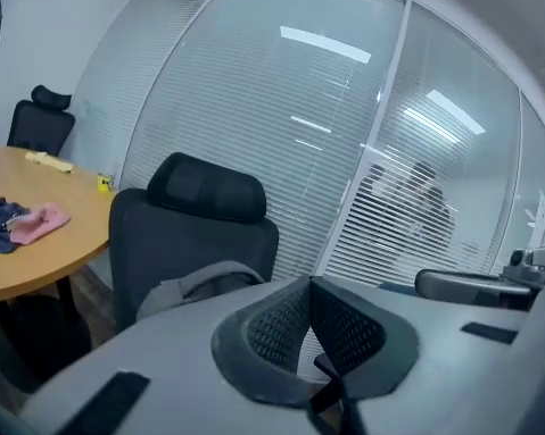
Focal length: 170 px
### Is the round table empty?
No, it has items on it.

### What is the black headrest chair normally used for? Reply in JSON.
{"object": "office chair", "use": "sitting"}

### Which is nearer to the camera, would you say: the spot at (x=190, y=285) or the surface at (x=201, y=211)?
The spot at (x=190, y=285).

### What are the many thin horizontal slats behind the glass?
Window blinds.

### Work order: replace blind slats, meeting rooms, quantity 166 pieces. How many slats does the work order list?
The work order lists 166 pieces.

